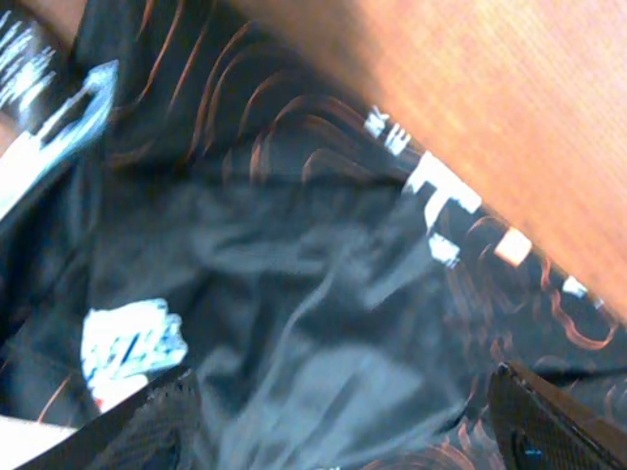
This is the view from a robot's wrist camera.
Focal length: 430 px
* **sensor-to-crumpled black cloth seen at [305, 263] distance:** 21.2 cm
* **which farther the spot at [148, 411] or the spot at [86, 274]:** the spot at [86, 274]
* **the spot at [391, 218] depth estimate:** 23.1 cm
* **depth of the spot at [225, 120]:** 18.9 cm
